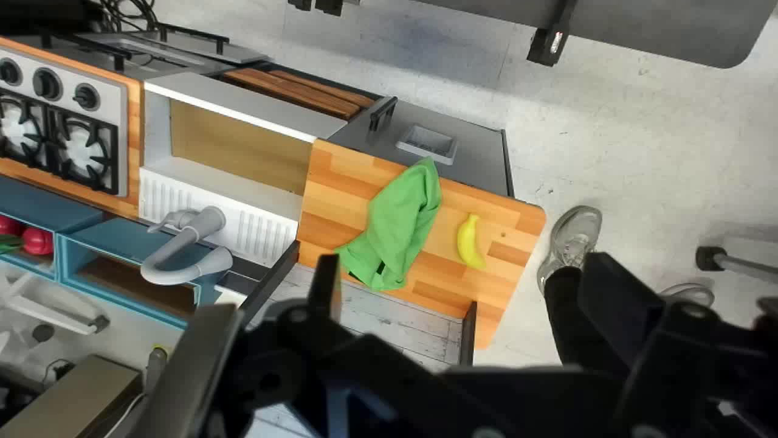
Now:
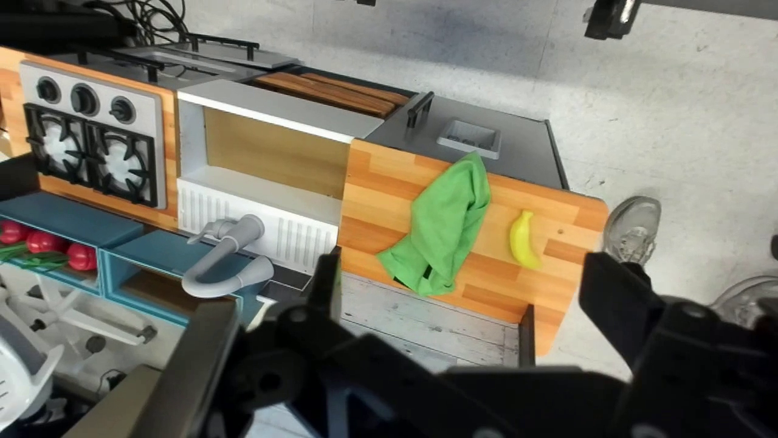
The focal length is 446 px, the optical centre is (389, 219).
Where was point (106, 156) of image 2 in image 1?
[67, 141]
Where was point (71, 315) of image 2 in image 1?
[18, 302]
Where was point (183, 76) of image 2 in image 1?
[150, 65]
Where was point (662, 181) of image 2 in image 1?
[604, 193]
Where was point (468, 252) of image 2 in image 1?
[419, 250]
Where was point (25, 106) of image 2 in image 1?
out of view
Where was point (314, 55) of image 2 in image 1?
[284, 53]
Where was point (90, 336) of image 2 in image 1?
[38, 324]
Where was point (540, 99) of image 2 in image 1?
[498, 110]
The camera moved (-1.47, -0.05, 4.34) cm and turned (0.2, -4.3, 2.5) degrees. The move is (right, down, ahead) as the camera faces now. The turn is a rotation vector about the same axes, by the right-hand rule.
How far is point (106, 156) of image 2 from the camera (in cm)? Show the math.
In image 1: (67, 141)
Lens distortion: small
Corrected for the turn = (67, 141) rotated by (-0.2, 4.3, -2.5) degrees = (113, 159)
Parallax in x = 113 - 106 = 7 px, too small to triangulate
Depth: about 80.9 cm
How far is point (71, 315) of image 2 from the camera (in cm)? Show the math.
In image 1: (18, 302)
Lens distortion: small
Corrected for the turn = (18, 302) rotated by (-0.2, 4.3, -2.5) degrees = (75, 313)
Parallax in x = 75 - 71 = 4 px, too small to triangulate
Depth: about 167.8 cm
